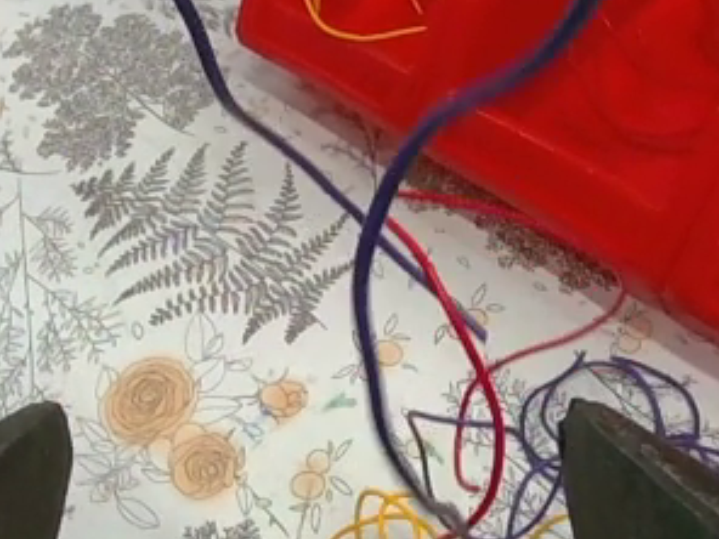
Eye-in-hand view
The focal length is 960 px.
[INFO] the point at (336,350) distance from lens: 0.378 meters
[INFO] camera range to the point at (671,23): 0.441 meters
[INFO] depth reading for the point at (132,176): 0.460 meters
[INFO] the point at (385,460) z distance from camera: 0.346 meters
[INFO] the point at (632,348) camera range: 0.353 meters
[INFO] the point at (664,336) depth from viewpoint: 0.353 meters
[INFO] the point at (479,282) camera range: 0.383 meters
